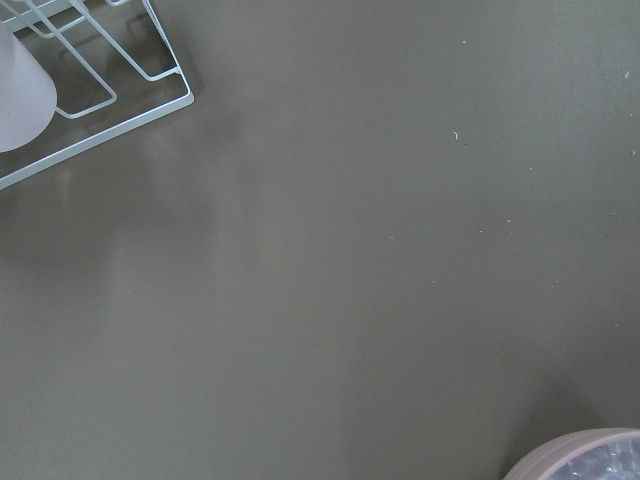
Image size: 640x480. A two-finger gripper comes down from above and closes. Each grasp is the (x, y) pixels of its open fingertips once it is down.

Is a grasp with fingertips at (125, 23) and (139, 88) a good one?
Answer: Yes

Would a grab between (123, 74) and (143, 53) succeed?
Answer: Yes

